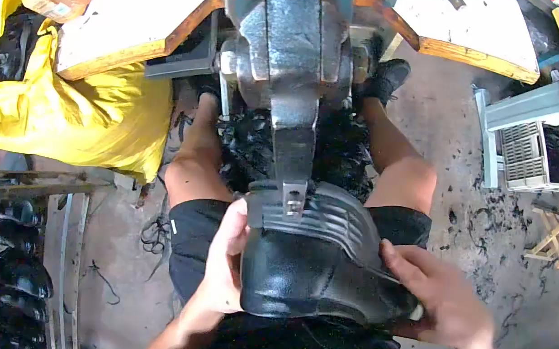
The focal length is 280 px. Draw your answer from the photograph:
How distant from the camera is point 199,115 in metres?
0.78

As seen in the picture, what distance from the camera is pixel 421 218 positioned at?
0.52m

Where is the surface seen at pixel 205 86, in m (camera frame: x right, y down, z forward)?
(-0.221, -0.276, 0.800)

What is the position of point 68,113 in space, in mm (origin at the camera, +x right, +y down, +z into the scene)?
(-403, -136, 413)

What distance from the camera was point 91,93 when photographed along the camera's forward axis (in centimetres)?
46.2

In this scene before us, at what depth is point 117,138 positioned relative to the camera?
0.63 metres

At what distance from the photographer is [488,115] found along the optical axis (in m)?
1.05

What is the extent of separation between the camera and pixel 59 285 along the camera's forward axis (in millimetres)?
839

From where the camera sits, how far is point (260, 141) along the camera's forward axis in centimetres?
73.4

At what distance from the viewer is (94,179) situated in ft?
3.27

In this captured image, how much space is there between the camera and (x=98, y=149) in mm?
579
